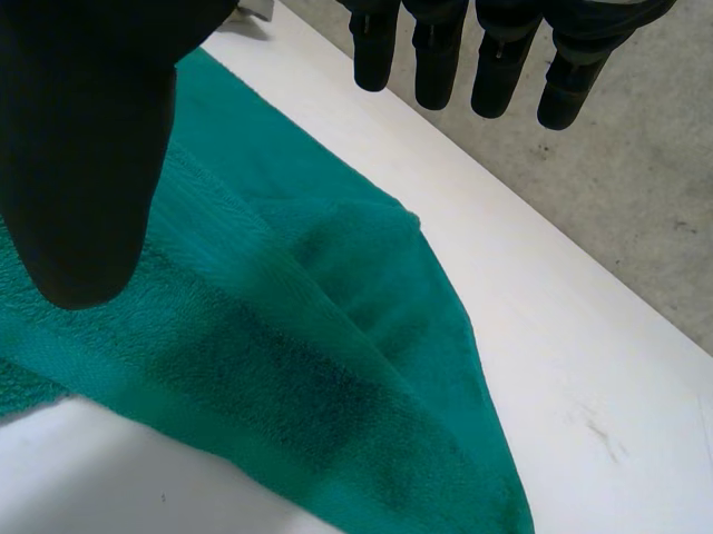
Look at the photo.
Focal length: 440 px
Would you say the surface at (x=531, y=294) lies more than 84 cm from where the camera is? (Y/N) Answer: N
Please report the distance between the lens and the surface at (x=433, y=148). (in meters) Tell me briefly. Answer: The surface at (x=433, y=148) sits 0.624 m from the camera.
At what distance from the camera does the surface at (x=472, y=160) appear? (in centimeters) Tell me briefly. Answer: The distance from the camera to the surface at (x=472, y=160) is 69.2 cm.
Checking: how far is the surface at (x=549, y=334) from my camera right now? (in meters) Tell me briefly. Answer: The distance from the camera to the surface at (x=549, y=334) is 0.399 m.
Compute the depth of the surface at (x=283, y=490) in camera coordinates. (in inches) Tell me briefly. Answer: Relative to the camera, the surface at (x=283, y=490) sits at a depth of 7.3 in.
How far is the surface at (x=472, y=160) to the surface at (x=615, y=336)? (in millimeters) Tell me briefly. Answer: Measured point to point, the surface at (x=472, y=160) and the surface at (x=615, y=336) are 339 mm apart.
